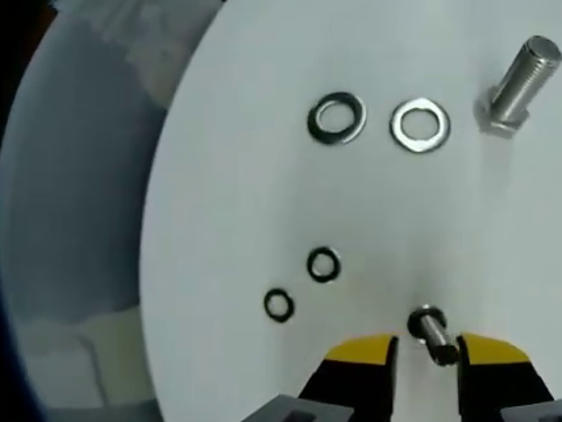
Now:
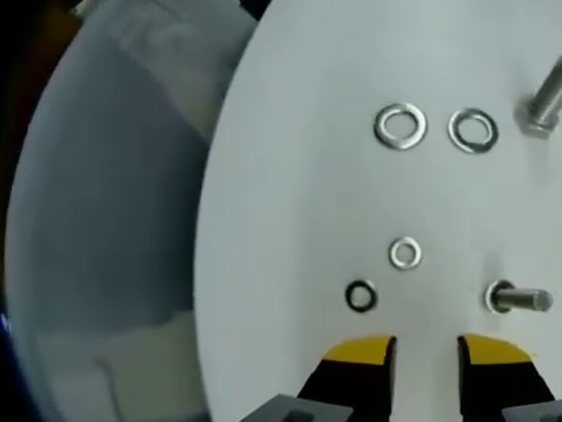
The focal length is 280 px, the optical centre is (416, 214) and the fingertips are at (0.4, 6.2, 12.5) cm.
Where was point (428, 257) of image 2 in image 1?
[350, 269]
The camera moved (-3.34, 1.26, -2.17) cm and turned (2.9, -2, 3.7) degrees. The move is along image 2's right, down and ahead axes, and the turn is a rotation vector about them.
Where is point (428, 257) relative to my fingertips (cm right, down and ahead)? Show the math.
Match in image 1: (350, 269)
Lens distortion: small
Without the rotation = (350, 269) rotated by (-2.9, 2, -3.7) degrees = (364, 287)
Shift in x = 364 - 428 = -64 px
Pixels from centre = 364 - 416 = -52 px
Depth = (focal length · move right - pixels from centre · move ahead) / shift = (280 · (-3.34) - (-52) · (-2.17)) / (-64) = (-935.2 - 112.84) / (-64) = -1048.04 / (-64) = 16.4 cm
Right of the camera = (x - centre x) · depth / focal length = (428 - 416) · 16.4 / 280 = 0.7 cm
Down from the camera = (y - centre y) · depth / focal length = (257 - 214) · 16.4 / 280 = 2.5 cm
Offset = (right, down, depth) - fingertips = (0.7, 2.5, 16.4) - (0.4, 6.2, 12.5) = (0.3, -3.7, 3.9) cm
Would closing now pinch that exact spot? no
